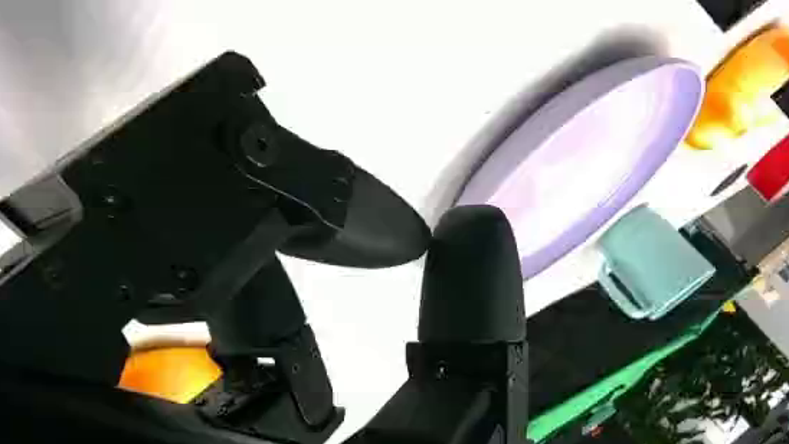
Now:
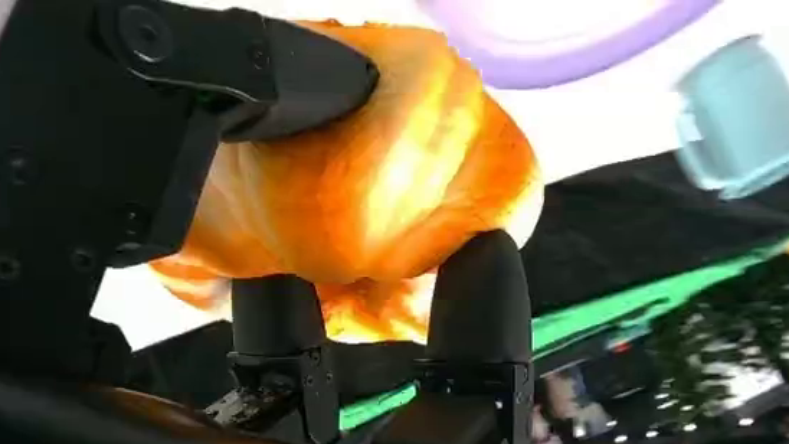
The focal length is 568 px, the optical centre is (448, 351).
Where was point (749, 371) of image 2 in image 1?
[717, 422]
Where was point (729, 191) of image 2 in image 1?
[652, 315]
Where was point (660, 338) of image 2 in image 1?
[628, 408]
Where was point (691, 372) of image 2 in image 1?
[665, 435]
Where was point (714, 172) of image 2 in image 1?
[638, 306]
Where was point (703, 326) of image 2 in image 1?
[665, 389]
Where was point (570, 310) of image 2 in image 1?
[544, 415]
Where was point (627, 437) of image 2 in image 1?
out of view
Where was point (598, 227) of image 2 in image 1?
[553, 338]
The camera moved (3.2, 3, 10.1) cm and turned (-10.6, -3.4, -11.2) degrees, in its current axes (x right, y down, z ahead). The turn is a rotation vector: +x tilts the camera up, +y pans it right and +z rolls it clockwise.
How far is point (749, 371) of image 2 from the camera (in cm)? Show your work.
Same point in image 1: (717, 422)
Lens distortion: small
Corrected for the turn = (717, 422) rotated by (10.6, 3.4, 11.2) degrees = (746, 373)
Disparity in x = 746 - 749 = -3 px, too small to triangulate
Estimated depth ≈ 402.7 cm
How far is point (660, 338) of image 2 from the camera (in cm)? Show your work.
Same point in image 1: (628, 408)
Lens distortion: small
Corrected for the turn = (628, 408) rotated by (10.6, 3.4, 11.2) degrees = (660, 341)
Disparity in y = 341 - 338 = 3 px, too small to triangulate
Estimated depth ≈ 410.6 cm
